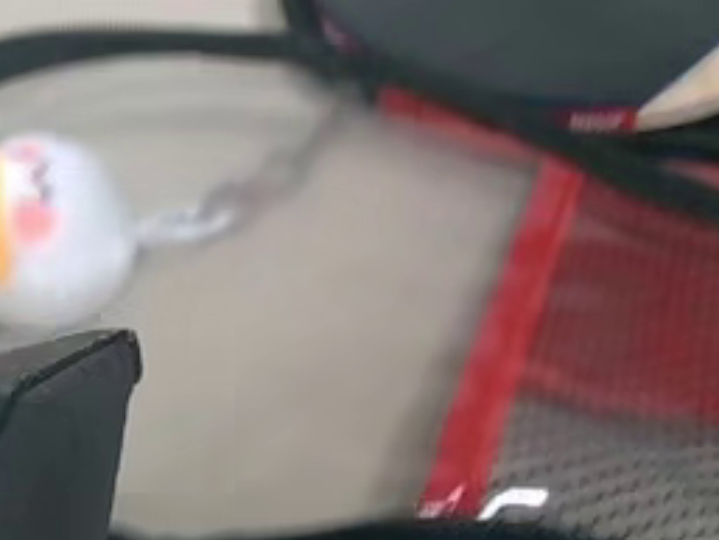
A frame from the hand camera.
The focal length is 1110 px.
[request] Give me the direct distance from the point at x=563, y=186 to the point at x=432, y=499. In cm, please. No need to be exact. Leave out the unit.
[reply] 10
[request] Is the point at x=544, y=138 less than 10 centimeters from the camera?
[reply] No
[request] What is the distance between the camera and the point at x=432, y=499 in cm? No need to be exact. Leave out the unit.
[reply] 19
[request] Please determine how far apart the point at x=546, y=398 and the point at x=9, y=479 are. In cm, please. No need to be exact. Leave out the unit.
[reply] 16
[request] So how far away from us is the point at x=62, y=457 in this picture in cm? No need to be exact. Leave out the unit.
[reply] 8
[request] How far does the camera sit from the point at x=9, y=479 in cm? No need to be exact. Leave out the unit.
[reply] 7
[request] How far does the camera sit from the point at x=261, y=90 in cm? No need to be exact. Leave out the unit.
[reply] 33
